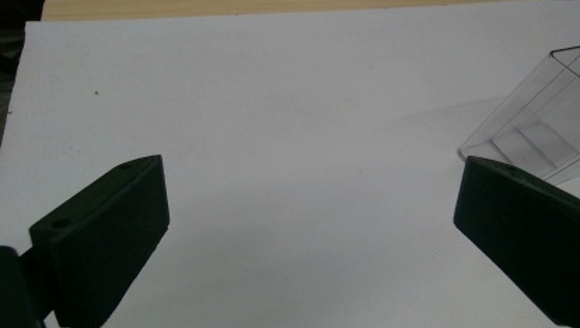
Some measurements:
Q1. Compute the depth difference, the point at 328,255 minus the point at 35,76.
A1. Approximately -53 mm.

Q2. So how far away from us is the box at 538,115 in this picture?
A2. Roughly 202 mm.

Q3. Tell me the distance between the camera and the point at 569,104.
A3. 184 mm, roughly.

